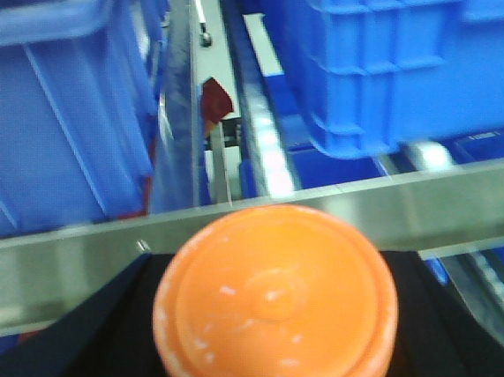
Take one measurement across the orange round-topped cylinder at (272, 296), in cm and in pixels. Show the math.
True size: about 4.6 cm
Edges: (156, 296), (395, 296)
Size in pixels = 395 - 156 = 239 px
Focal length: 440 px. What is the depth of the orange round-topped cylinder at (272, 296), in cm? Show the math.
Depth = focal length * true size / size in pixels = 440 * 4.6 / 239 = 8.5 cm
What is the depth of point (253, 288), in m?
0.09
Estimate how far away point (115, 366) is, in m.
0.08
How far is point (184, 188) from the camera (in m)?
0.36
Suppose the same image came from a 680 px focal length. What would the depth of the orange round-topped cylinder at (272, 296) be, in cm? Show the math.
Depth = focal length * true size / size in pixels = 680 * 4.6 / 239 = 13.1 cm
